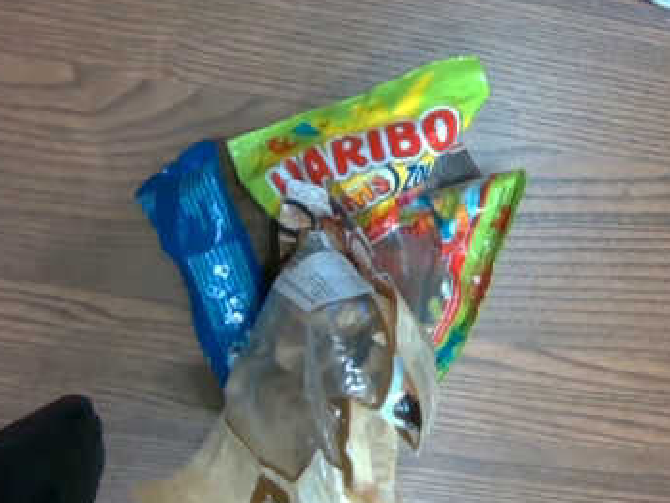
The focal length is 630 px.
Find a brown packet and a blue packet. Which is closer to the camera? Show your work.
Brown packet: pixel (327, 396), depth ≈ 25.9 cm
Blue packet: pixel (181, 194), depth ≈ 30.2 cm
Comparison: 25.9 < 30.2
Answer: brown packet
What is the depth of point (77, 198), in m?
0.344
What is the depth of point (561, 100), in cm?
37.2
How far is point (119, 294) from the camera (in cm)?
34.9
